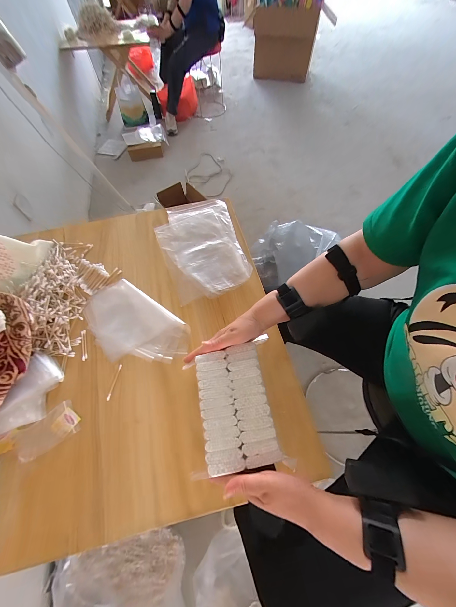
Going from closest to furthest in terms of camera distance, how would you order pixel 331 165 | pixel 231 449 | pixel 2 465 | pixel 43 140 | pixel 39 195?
pixel 231 449
pixel 2 465
pixel 43 140
pixel 39 195
pixel 331 165

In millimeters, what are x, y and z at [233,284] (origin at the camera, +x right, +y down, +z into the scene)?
(14, -49, 569)

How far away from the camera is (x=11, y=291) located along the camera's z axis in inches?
20.69

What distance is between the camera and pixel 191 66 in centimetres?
179.8

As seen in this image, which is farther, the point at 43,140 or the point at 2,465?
the point at 43,140

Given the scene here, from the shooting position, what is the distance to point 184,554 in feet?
2.246

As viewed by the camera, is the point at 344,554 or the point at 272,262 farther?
the point at 272,262

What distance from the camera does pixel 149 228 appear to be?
672 millimetres

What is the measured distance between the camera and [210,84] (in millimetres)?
2137

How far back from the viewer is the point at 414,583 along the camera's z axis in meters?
0.215

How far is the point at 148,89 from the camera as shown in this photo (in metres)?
1.710

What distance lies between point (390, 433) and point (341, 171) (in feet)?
5.807

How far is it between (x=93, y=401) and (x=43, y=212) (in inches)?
47.13

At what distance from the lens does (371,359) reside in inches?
20.66

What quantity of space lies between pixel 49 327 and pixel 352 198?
5.793ft

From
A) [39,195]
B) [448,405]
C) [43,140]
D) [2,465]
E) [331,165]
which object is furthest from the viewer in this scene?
[331,165]

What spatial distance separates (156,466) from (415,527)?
1.180ft

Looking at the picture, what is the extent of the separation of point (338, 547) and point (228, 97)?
9.551 feet

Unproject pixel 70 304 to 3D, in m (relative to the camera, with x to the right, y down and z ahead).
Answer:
(-0.387, 0.002, 0.554)

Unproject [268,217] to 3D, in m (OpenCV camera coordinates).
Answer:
(0.267, -0.570, 1.483)

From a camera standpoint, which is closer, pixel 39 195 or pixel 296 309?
pixel 296 309

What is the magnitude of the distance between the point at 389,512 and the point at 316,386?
680 mm

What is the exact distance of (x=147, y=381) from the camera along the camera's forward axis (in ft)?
1.541
